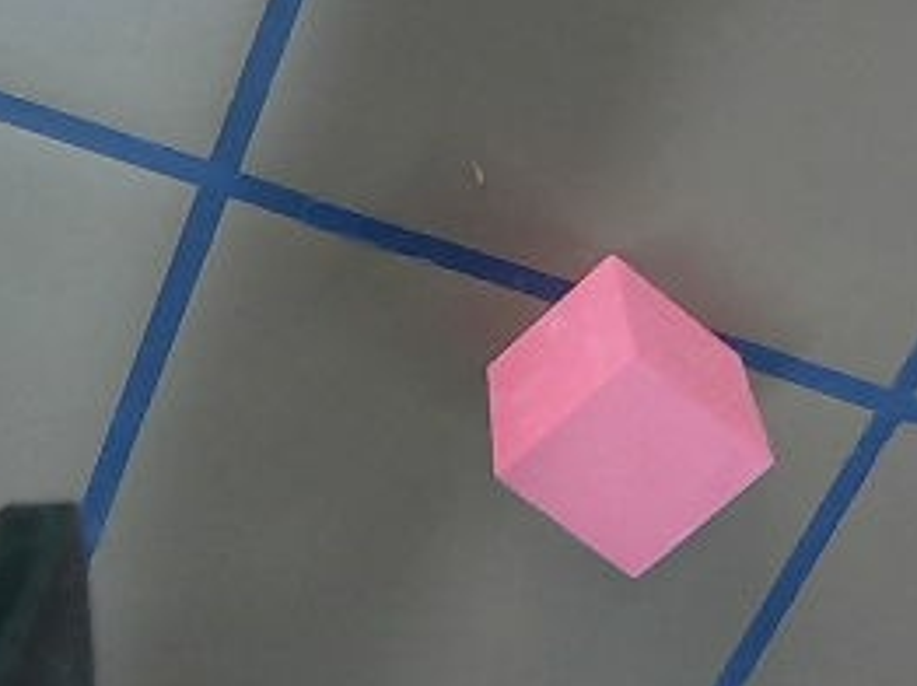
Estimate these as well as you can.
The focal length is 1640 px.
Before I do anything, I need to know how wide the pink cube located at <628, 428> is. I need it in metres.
0.079 metres.

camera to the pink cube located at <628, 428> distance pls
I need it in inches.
18.9 inches.

